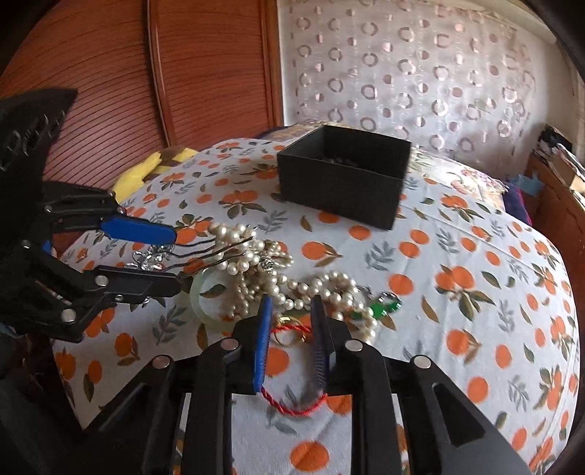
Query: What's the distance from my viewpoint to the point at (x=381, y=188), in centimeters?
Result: about 18 centimeters
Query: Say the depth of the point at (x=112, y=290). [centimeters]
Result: about 9 centimeters
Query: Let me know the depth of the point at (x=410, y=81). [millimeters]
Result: about 1301 millimeters
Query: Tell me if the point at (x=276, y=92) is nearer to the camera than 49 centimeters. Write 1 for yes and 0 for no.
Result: 0
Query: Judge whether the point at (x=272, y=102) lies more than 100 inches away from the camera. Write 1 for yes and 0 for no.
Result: 0
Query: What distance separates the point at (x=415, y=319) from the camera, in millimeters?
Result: about 139 millimeters
